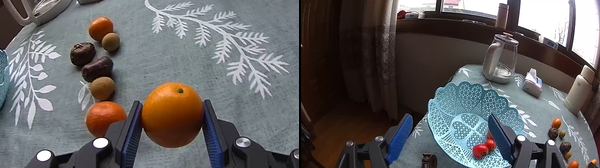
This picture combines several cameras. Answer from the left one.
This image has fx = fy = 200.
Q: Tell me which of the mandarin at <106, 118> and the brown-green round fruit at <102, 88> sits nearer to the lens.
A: Looks like the mandarin.
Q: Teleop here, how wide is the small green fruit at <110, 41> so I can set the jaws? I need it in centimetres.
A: About 2.8 cm, judging by the image.
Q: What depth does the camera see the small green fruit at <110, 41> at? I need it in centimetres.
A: It's about 26.9 cm away.
